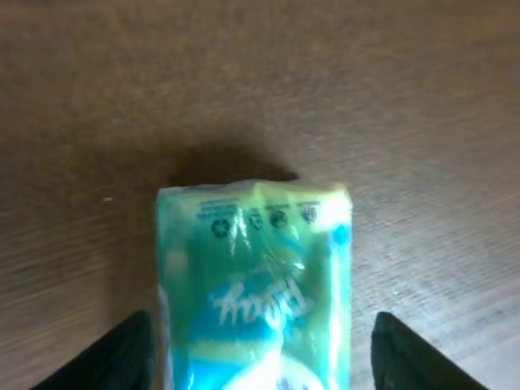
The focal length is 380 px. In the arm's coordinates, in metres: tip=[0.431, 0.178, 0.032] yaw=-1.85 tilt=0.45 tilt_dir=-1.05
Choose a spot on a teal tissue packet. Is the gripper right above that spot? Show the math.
Teal tissue packet: pixel (254, 234)
Where the gripper would land: (259, 331)
Error right in the picture ≈ -0.002 m
Error up in the picture ≈ 0.025 m
Picture right, in the arm's axes = (cos(yaw), sin(yaw)) = (cos(-1.85), sin(-1.85)) = (-0.276, -0.961)
Picture up, in the arm's axes = (-sin(yaw), cos(yaw)) = (0.961, -0.276)
Move = error right × picture right + error up × picture up = -0.002 × (-0.276, -0.961) + 0.025 × (0.961, -0.276) = (0.025, -0.005) m
Target = tip + move = (0.431, 0.178) + (0.025, -0.005) = (0.456, 0.173) m
Distance to move = √(0.025² + (-0.005)²) = 0.025 m
Lined up (within 0.02 m)? 0.025 ≥ 0.02, so no
